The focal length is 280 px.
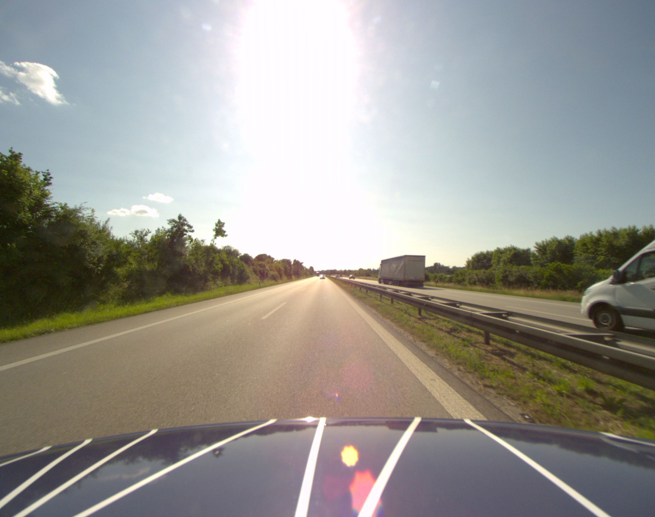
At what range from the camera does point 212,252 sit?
114 feet

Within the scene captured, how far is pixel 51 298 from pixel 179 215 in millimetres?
12585

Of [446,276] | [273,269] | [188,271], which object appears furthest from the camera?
[273,269]

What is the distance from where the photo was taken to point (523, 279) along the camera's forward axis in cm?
3562

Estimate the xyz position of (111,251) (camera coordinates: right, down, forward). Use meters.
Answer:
(-12.86, -0.41, 16.48)

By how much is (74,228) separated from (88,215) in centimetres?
285

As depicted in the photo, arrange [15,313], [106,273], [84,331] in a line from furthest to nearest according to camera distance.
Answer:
[106,273], [15,313], [84,331]

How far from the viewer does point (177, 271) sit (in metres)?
23.1

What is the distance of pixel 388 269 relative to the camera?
4317 centimetres

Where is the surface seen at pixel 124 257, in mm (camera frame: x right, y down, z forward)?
(-12899, -19, 17639)

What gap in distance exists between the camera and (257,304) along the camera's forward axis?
16.0 metres

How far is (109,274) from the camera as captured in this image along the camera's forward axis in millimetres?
16805

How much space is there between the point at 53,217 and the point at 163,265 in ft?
38.9

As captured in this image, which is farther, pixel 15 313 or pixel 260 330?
pixel 15 313

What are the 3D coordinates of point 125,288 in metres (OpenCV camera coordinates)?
(-12.34, 1.85, 16.79)

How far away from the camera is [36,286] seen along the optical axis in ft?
39.4

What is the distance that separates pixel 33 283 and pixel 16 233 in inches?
85.7

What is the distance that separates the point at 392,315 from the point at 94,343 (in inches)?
362

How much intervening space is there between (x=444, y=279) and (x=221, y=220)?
46.0 metres

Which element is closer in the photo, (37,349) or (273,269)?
(37,349)

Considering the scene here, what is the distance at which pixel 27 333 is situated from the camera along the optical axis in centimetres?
864

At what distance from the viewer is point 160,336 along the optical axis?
316 inches

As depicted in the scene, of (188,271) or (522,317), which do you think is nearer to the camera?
(522,317)
